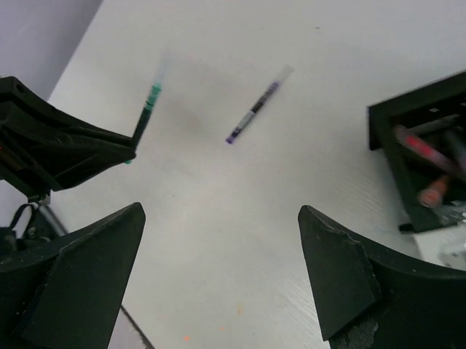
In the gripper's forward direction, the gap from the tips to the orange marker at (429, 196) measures 3.8 centimetres.
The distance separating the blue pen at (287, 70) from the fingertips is 32.7 centimetres.
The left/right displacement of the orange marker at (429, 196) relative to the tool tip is 14.8 centimetres to the right.
